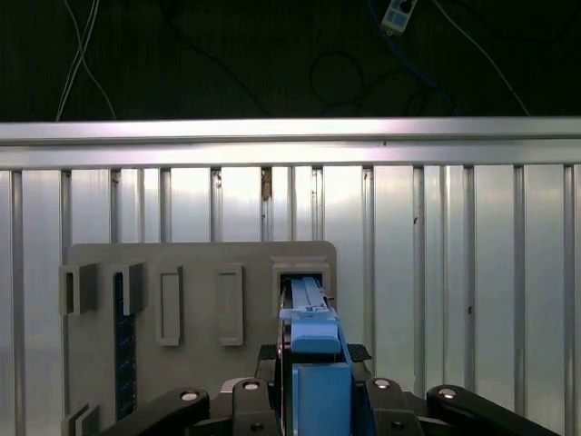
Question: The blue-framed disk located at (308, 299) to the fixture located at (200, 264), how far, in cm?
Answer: 12.3

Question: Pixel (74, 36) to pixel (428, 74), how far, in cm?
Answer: 111.0

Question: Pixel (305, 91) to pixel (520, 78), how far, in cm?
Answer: 66.5

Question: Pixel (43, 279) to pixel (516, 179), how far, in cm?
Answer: 38.5

